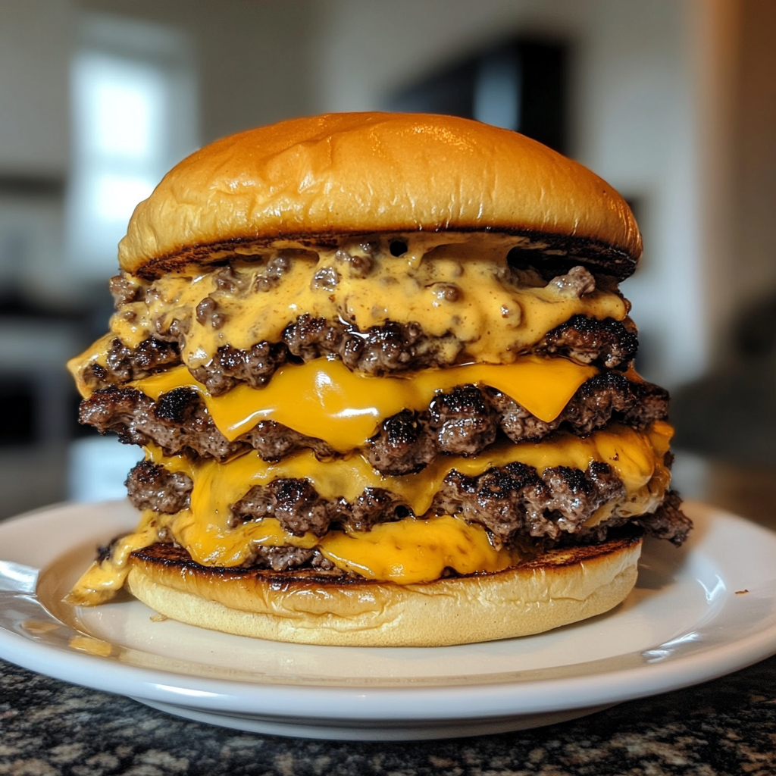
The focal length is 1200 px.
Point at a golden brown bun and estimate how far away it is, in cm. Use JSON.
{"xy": [375, 191], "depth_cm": 24.7}
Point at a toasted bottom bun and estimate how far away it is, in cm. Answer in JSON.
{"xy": [387, 601], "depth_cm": 24.8}
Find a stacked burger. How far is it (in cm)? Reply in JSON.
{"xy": [381, 388], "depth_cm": 25.4}
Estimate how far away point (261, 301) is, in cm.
26.0
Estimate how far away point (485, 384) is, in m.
0.259
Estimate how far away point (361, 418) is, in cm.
25.2
